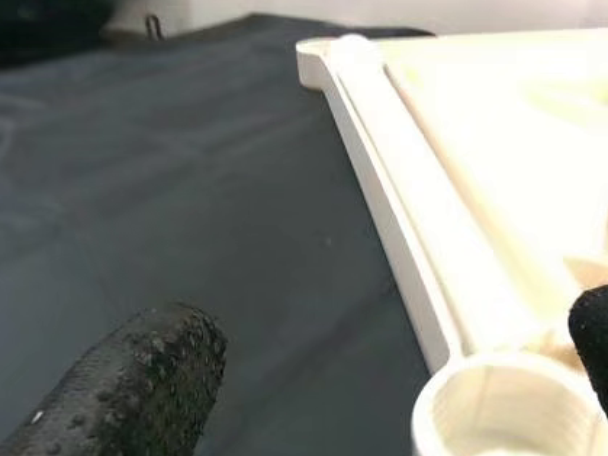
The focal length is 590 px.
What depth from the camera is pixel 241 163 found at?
17.13 inches

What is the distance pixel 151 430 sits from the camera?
7.2 cm

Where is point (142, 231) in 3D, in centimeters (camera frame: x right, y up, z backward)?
(-9.4, -0.3, -35.8)

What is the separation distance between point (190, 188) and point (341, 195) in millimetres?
102

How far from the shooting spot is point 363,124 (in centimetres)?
40.7

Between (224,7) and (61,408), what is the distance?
97.8cm

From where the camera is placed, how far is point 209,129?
1.640 feet

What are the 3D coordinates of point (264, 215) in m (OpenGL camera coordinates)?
(-0.023, 0.007, -0.366)

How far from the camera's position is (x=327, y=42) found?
58.4 cm

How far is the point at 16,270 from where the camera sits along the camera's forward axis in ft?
1.078

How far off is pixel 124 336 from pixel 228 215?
0.945ft

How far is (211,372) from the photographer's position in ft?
0.313

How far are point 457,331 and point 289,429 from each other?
0.074m

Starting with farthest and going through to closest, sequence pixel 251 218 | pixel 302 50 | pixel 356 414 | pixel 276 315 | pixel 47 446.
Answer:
pixel 302 50
pixel 251 218
pixel 276 315
pixel 356 414
pixel 47 446

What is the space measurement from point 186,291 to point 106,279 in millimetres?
46

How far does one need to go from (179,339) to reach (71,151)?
42.5 cm

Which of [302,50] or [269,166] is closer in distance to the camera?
[269,166]

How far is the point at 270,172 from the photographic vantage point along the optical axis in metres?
0.421

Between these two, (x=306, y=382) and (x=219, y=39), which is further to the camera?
(x=219, y=39)

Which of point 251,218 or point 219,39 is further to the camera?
point 219,39

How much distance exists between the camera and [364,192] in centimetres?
37.5

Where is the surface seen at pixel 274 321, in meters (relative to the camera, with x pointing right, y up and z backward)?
(-0.013, -0.044, -0.276)

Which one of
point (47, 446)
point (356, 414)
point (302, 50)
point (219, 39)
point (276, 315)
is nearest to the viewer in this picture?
point (47, 446)
